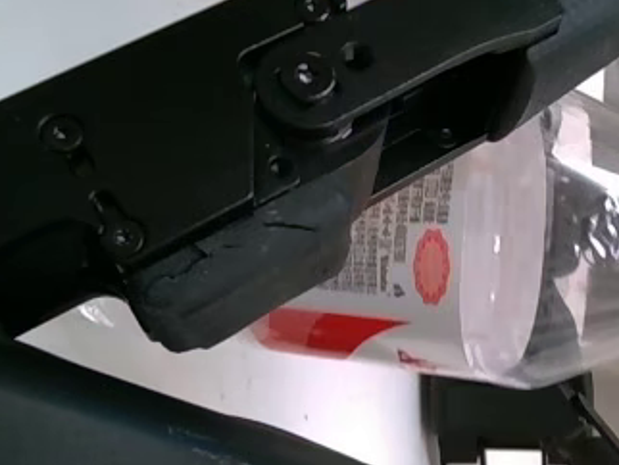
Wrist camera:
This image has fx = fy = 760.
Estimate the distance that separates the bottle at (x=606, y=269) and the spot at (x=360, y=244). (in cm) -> 4 centimetres
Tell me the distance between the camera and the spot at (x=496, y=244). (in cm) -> 12 centimetres
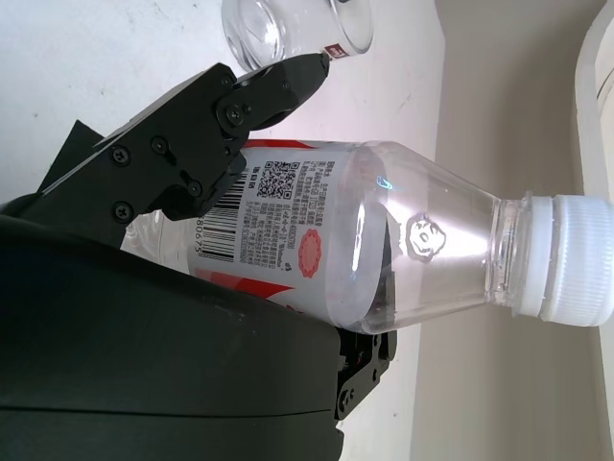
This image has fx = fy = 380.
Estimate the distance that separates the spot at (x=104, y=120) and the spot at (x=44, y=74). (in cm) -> 3 centimetres
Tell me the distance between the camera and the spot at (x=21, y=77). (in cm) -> 14 centimetres
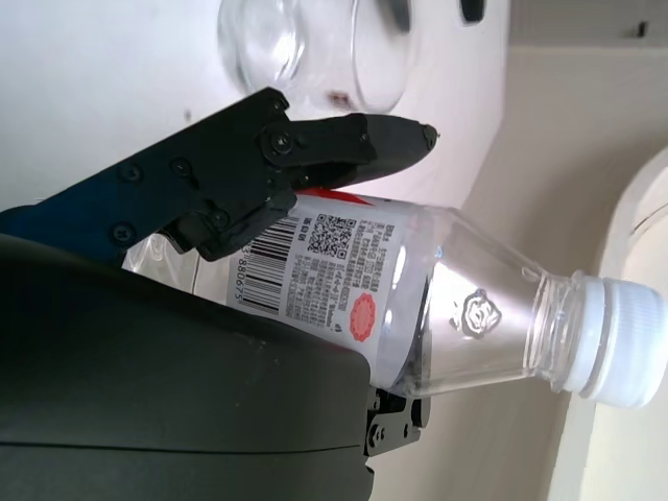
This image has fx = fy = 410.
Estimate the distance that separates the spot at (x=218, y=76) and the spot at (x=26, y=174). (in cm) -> 10 centimetres
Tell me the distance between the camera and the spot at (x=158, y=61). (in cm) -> 18 centimetres
